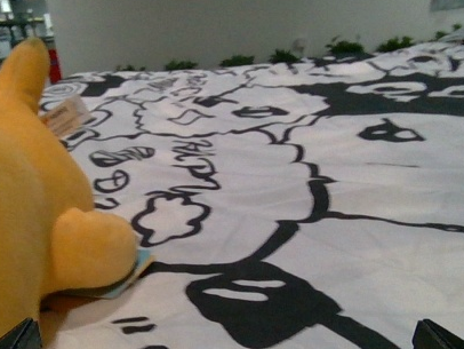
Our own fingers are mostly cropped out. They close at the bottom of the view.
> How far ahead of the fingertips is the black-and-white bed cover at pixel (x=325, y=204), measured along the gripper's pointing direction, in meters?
0.241m
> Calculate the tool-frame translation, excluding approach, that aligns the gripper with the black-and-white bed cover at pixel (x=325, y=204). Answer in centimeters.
Right by 9.9cm, down by 8.6cm
